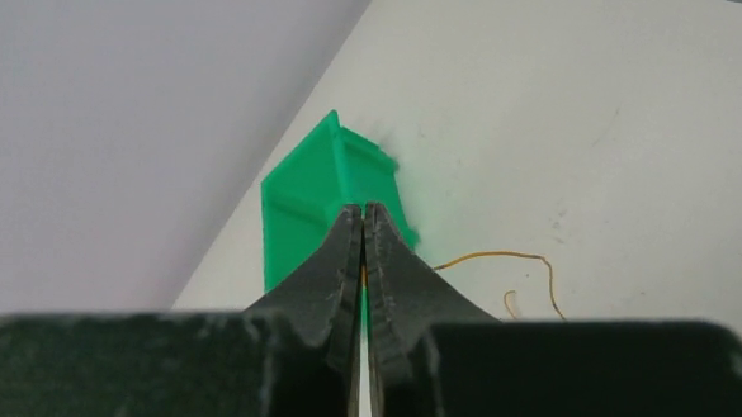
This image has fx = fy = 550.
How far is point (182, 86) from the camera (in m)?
0.698
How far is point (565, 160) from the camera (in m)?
0.401
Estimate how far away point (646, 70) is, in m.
0.384
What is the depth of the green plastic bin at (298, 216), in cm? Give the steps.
Physical size ≈ 13.4 cm
Edge pixels: (263, 212), (395, 171)
Size in pixels = √((395 − 263)² + (212 − 171)²) = 138 px
Distance = focal length × physical size / size in pixels = 550 × 13.4 / 138 = 53.4 cm
